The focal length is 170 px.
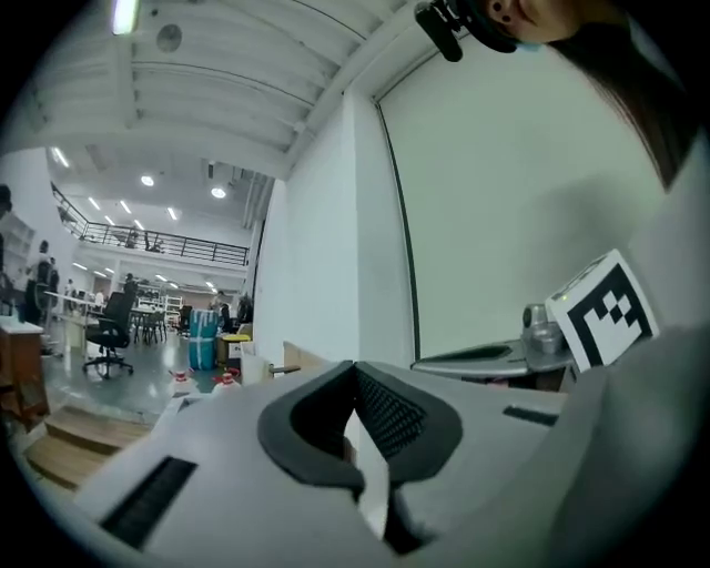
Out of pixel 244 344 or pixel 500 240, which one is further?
pixel 244 344

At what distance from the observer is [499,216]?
0.371m

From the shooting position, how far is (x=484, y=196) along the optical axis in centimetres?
40.6

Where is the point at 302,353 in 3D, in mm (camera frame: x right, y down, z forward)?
(-226, 320, 686)

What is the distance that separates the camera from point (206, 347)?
1874mm

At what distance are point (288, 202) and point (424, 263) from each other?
4.583 feet

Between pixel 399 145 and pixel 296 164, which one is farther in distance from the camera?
pixel 296 164

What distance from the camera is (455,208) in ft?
1.570

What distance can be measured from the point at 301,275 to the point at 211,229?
6.407 meters

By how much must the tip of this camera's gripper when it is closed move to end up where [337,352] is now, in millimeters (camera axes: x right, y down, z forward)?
(-56, 162, 371)

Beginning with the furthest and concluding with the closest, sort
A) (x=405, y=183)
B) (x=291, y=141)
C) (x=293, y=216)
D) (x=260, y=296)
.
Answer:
(x=260, y=296) > (x=291, y=141) > (x=293, y=216) > (x=405, y=183)

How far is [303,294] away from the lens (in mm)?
791

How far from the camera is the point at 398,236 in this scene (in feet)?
2.016

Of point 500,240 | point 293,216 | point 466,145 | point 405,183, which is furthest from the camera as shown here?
point 293,216

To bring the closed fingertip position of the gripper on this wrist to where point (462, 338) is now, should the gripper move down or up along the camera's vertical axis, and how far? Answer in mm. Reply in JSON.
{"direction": "down", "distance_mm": 113}

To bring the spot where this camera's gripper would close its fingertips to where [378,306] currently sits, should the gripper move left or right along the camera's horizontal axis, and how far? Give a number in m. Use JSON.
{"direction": "right", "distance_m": 0.065}

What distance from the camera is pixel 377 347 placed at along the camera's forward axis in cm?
44.8

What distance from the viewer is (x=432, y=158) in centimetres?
55.7

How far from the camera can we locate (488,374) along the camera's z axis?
0.304ft

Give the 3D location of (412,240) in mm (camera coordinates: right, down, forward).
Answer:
(219, -153, 599)

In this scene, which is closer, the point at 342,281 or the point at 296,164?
the point at 342,281

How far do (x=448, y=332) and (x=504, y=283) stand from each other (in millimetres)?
209

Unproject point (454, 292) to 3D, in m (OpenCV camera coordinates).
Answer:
(0.302, 0.034, 0.458)

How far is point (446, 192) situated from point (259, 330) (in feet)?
6.986

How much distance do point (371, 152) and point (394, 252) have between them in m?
0.474

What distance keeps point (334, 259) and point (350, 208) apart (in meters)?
0.192

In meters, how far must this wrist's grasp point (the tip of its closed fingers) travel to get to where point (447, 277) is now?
0.470
